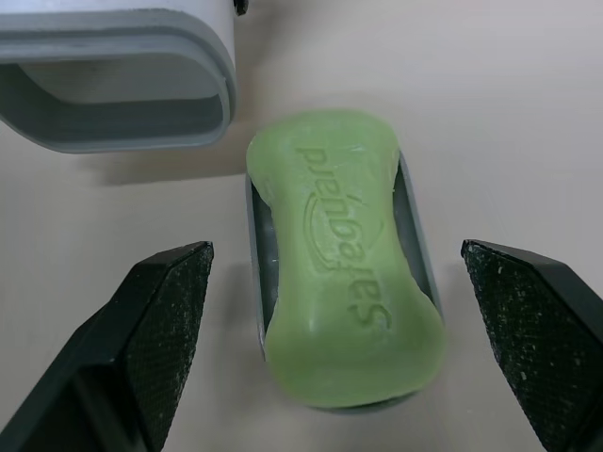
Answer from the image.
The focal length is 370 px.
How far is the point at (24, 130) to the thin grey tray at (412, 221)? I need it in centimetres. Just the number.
12.9
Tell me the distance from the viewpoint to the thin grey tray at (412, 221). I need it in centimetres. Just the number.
13.1
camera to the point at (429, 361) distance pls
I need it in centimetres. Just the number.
9.4
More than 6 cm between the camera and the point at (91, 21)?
yep
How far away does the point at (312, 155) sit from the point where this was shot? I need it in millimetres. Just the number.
116
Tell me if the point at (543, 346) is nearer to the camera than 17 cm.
yep
